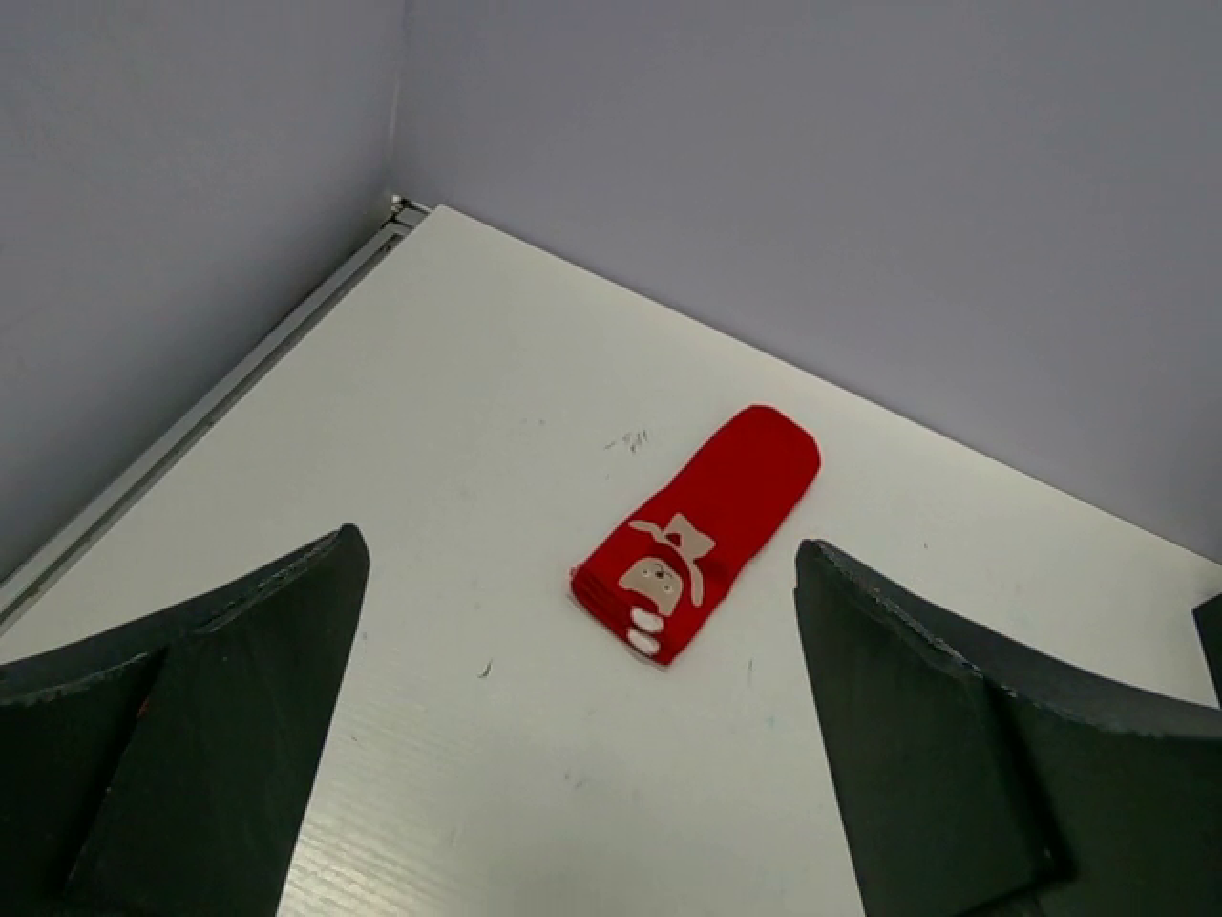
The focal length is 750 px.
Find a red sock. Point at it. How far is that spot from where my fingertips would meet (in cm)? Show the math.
Where the fingertips would meet: at (578, 552), depth: about 14.9 cm
Red sock: at (655, 581), depth: about 48.1 cm
Ahead = object depth - fingertip depth = 48.1 - 14.9 = 33.2 cm
Right of the fingertips: about 3.6 cm
Down from the fingertips: about 5.8 cm
Straight-line distance = sqrt(ahead^2 + right^2 + down^2) = sqrt(33.2^2 + 3.6^2 + 5.8^2) = 33.9 cm
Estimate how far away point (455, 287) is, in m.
0.618
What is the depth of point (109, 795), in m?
0.074
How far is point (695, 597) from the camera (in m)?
0.484
